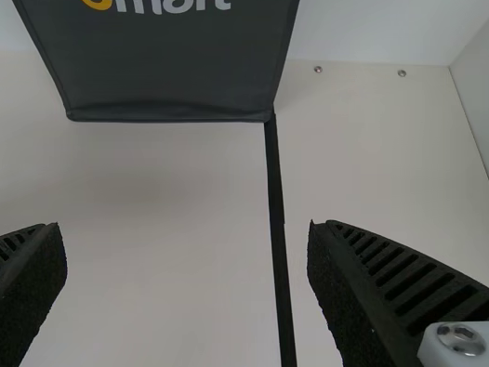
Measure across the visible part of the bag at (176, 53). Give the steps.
True size ≈ 29.0 cm
Endpoints: (40, 53), (285, 53)
Size in the image = 285 − 40 = 245 px
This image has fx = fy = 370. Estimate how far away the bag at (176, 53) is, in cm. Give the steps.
Depth = focal length × true size ÷ size in the image = 370 × 29.0 ÷ 245 = 43.8 cm
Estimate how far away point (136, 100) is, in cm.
49.3
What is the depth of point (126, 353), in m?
0.399
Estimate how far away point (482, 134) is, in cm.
53.4
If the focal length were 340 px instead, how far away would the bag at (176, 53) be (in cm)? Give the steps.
Depth = focal length × true size ÷ size in the image = 340 × 29.0 ÷ 245 = 40.2 cm
